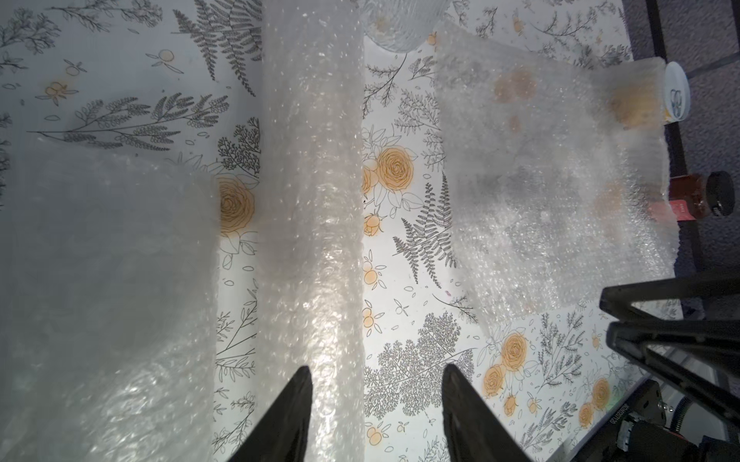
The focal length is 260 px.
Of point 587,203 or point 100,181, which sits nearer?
point 100,181

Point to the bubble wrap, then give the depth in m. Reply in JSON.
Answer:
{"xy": [313, 200], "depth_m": 0.153}

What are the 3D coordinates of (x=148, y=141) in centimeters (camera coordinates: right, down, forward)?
(-15.3, -5.6, 17.7)

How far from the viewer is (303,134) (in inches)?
6.03

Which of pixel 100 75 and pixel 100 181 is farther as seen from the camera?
pixel 100 75

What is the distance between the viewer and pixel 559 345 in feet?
1.080

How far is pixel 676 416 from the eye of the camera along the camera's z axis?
408 mm

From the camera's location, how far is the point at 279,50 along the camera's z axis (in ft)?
0.517

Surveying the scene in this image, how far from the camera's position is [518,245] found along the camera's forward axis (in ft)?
1.005

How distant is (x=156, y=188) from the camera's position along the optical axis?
124 mm

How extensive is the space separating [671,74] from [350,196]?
49.0 cm

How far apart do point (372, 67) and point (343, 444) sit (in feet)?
0.909

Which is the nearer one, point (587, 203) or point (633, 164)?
point (587, 203)

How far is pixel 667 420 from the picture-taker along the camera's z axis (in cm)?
40.9

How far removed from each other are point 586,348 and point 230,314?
43.4cm

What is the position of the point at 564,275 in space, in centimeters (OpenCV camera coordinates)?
(24.7, 5.6, 33.6)

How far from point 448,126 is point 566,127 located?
0.205m

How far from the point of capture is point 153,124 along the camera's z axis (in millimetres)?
178
